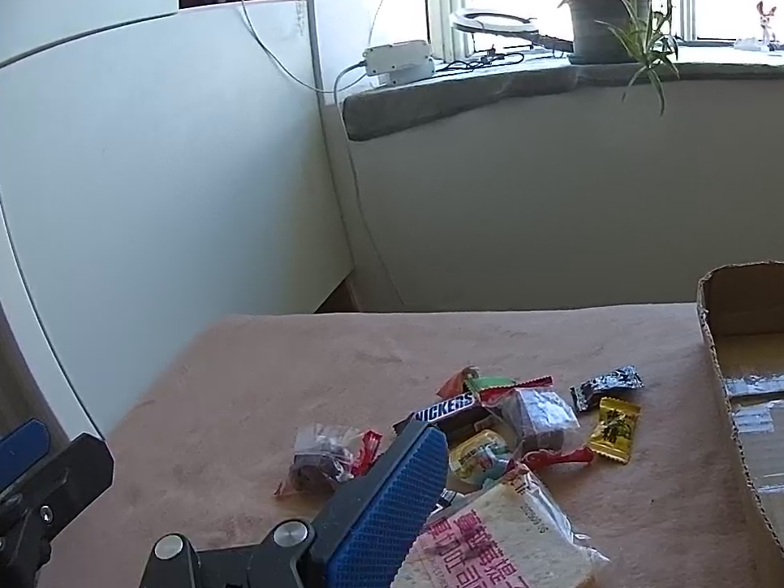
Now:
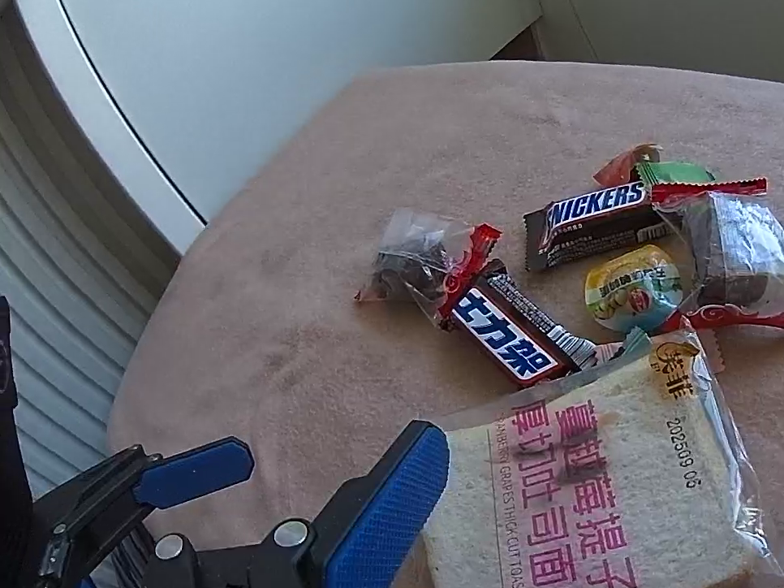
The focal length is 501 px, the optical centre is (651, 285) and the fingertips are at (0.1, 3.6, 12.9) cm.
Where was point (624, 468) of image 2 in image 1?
[503, 542]
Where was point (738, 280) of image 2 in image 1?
[544, 434]
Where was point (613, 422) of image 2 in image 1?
[489, 520]
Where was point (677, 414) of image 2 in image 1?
[526, 503]
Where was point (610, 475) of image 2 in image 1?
[497, 544]
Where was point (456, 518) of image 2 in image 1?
out of view
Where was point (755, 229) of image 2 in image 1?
[549, 405]
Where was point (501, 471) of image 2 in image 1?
[428, 563]
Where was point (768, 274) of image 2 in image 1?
[562, 429]
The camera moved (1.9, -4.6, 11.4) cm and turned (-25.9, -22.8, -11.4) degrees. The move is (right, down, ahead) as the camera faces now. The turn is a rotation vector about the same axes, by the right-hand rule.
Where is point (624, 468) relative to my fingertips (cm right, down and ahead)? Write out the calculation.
In image 1: (503, 542)
Lens distortion: too large to triangulate
Depth ≈ 13.5 cm
Right of the camera ≈ -0.7 cm
Down from the camera ≈ 5.2 cm
From the fingertips = (right, down, depth) − fingertips = (-0.7, 5.2, 13.5) − (0.1, 3.6, 12.9) = (-0.8, 1.6, 0.6) cm
Between the fingers? maybe
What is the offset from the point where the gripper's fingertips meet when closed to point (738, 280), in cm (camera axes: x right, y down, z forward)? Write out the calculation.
In image 1: (544, 434)
Lens distortion: too large to triangulate
Depth ≈ 18.3 cm
Right of the camera = (x − centre x) × depth ÷ focal length = (738 − 651) × 18.3 ÷ 501 = 3.2 cm
Down from the camera = (y − centre y) × depth ÷ focal length = (280 − 285) × 18.3 ÷ 501 = -0.2 cm
From the fingertips = (right, down, depth) − fingertips = (3.2, -0.2, 18.3) − (0.1, 3.6, 12.9) = (3.1, -3.8, 5.4) cm
Between the fingers? no
